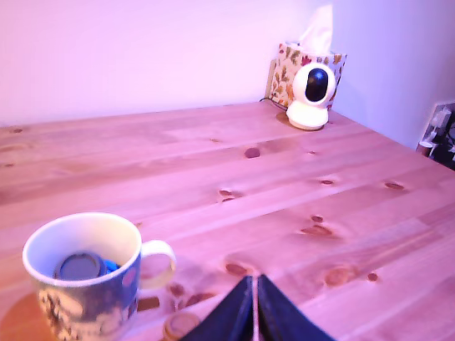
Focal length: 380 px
Not the length, the width: how wide is the mug (metres)? Return JSON. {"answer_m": 0.099}
